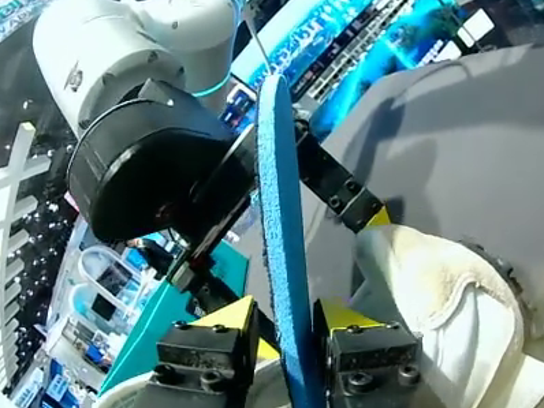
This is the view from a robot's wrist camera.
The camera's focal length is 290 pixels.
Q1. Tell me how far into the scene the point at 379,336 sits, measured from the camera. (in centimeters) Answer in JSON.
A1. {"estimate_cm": 7.6}

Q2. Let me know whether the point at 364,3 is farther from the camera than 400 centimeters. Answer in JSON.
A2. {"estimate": false}

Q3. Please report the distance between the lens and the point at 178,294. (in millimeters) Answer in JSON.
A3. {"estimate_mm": 439}

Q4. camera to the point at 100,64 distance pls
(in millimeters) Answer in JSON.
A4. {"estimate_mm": 149}

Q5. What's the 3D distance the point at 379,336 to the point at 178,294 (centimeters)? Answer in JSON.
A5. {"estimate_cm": 42.1}

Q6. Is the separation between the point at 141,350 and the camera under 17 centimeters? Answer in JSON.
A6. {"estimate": false}

